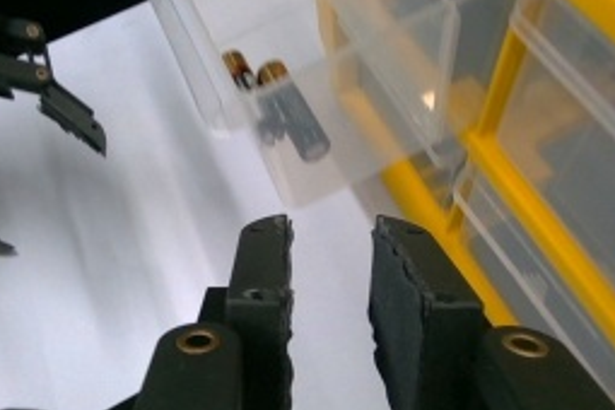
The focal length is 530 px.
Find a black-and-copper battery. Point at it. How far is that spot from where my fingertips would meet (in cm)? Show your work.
Where the fingertips would meet: pixel (320, 259), depth ≈ 11.2 cm
Black-and-copper battery: pixel (285, 104), depth ≈ 16.2 cm
Ahead = object depth − fingertip depth = 16.2 − 11.2 = 5.0 cm
Right of the fingertips ≈ -0.7 cm
Down from the fingertips ≈ -4.4 cm
Total distance = √(ahead² + right² + down²) = √(5.0² + (-0.7)² + (-4.4)²) = 6.7 cm
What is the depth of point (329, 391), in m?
0.30
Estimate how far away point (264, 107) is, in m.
0.16
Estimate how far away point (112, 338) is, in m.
0.33
